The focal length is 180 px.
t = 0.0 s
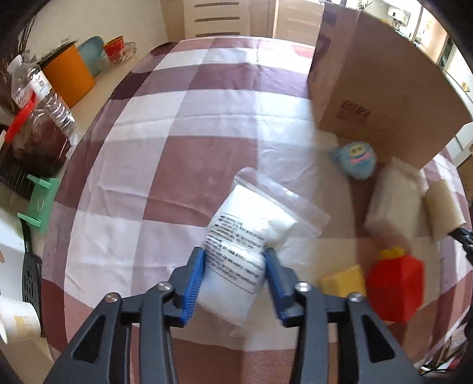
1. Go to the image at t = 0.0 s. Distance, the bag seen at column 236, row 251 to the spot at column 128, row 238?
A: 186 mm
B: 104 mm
B
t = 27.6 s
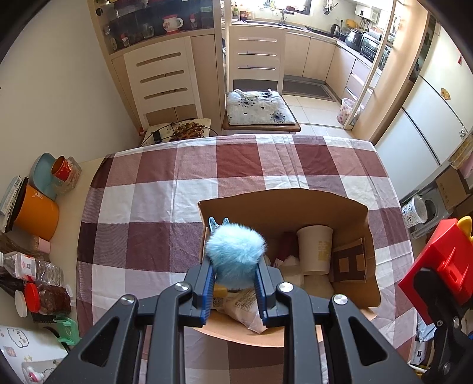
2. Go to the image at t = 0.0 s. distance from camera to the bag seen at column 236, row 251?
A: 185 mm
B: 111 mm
B
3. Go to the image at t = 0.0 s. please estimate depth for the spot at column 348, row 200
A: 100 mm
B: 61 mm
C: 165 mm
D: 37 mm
C
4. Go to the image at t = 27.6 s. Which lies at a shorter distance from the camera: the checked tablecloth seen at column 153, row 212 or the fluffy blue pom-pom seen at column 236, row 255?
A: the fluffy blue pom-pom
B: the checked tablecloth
A
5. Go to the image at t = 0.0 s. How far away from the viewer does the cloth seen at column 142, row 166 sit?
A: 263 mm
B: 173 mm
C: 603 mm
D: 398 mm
B
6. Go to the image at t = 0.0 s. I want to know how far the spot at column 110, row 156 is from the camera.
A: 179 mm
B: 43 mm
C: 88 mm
A
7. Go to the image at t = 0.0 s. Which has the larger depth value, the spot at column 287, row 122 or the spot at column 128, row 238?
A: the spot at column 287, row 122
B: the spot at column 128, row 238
A
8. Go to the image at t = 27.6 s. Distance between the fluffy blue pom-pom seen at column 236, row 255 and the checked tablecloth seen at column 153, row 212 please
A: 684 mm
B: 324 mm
B
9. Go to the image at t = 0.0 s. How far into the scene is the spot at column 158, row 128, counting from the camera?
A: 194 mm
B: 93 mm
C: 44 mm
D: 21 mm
A
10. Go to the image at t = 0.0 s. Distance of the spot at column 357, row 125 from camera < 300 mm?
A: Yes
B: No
A
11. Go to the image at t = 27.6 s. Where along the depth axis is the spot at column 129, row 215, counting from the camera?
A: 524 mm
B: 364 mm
B
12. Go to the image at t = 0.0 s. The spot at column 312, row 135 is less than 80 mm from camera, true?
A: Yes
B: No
B
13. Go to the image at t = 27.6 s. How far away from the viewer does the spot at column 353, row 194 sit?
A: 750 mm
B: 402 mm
B
